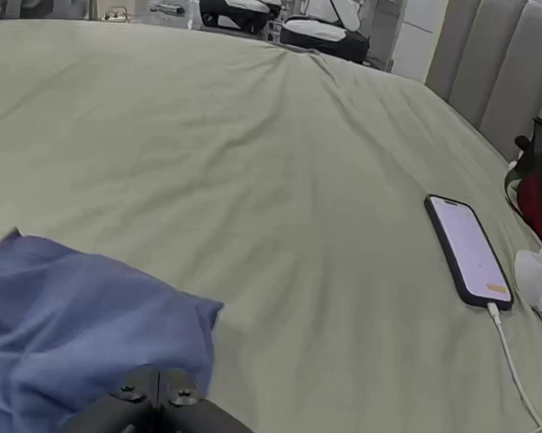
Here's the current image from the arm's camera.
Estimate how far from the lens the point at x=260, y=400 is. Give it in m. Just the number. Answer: 0.196
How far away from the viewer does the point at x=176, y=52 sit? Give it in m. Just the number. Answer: 0.678
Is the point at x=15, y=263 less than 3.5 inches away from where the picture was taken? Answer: No.
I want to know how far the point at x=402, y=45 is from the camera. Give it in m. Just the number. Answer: 2.664
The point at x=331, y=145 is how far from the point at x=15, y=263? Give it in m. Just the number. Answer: 0.409
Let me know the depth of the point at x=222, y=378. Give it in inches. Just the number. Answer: 7.8
